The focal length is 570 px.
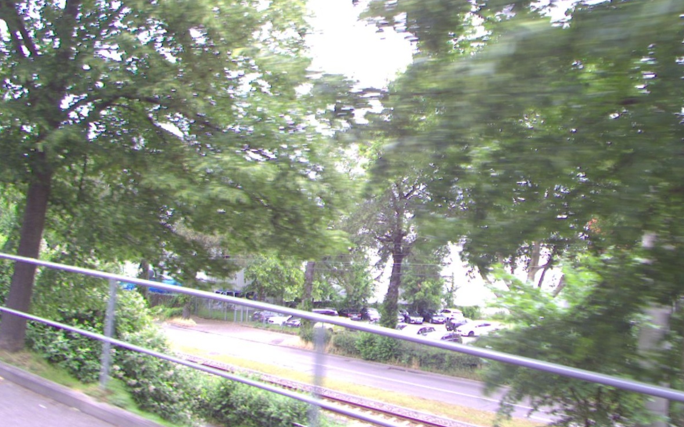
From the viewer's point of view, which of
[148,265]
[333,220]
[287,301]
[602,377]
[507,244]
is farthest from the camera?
[287,301]

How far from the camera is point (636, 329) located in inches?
142

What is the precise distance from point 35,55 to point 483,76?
7.22 meters

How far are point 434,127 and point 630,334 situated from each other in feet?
6.26

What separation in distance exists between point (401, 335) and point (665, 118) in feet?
112

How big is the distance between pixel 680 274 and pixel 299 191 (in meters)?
4.17

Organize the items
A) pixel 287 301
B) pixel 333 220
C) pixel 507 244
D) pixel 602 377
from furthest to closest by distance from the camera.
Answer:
pixel 287 301, pixel 333 220, pixel 507 244, pixel 602 377

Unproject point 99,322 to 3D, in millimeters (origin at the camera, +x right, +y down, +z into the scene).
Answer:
(-6053, 2656, 14865)

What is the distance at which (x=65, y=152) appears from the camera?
643 centimetres

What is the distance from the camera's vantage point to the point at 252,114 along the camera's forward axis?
22.4 ft

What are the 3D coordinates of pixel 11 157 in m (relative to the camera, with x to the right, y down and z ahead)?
(-3.85, -0.61, 7.21)

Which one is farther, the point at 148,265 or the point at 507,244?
the point at 148,265

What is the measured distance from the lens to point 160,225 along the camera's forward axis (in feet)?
24.1

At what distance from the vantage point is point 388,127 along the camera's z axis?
3.63 meters

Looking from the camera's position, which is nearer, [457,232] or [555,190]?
[555,190]

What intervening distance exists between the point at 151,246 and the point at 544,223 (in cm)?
545

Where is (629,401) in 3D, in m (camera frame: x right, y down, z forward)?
(4.43, 2.79, 8.30)

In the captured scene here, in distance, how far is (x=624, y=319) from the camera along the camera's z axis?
11.8 ft

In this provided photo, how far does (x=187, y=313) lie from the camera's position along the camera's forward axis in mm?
53054

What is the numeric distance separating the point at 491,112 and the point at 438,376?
104 feet

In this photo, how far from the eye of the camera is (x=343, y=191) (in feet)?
22.6

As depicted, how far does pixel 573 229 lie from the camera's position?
4601 mm

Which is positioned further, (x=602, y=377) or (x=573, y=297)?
(x=573, y=297)
